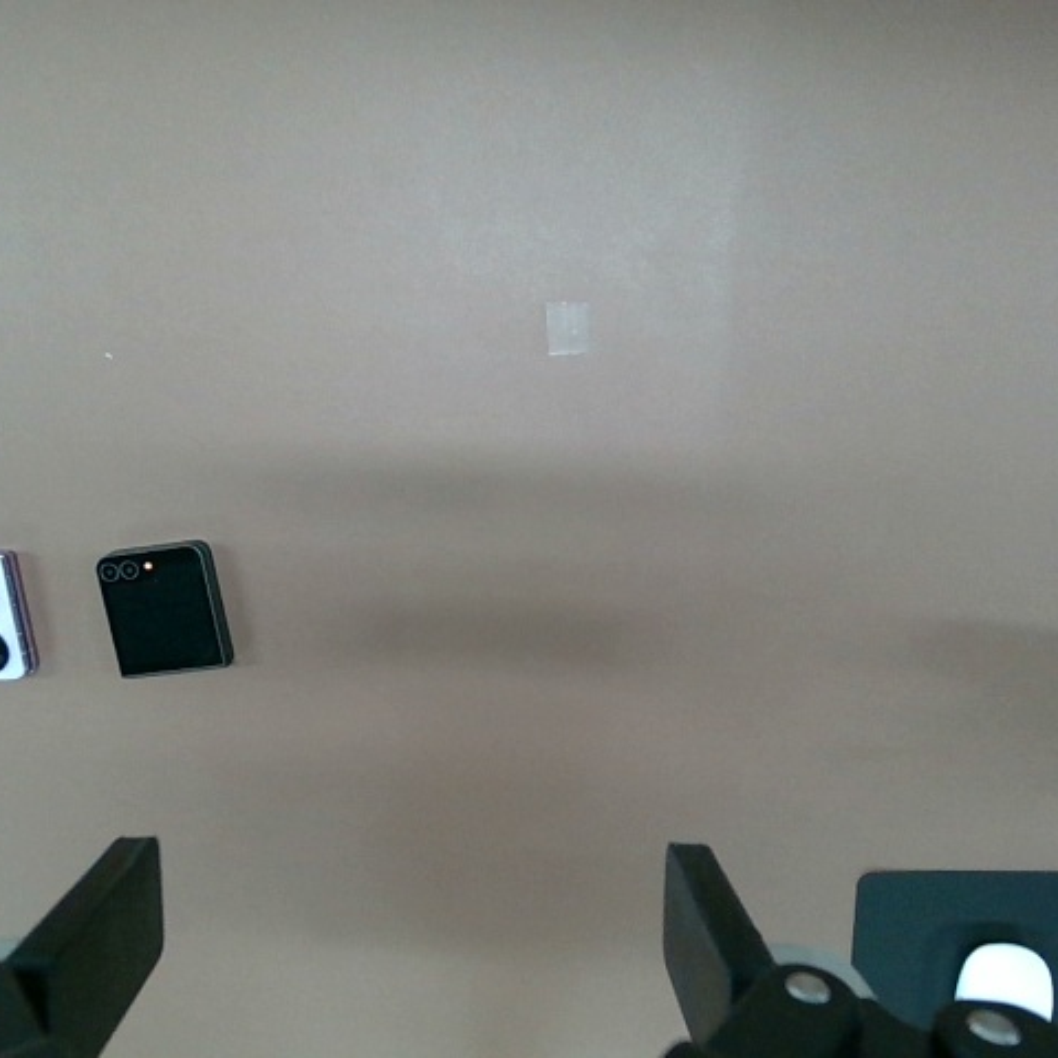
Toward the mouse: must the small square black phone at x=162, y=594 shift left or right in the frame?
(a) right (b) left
a
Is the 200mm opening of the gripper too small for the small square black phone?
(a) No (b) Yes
a
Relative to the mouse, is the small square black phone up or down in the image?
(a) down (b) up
b
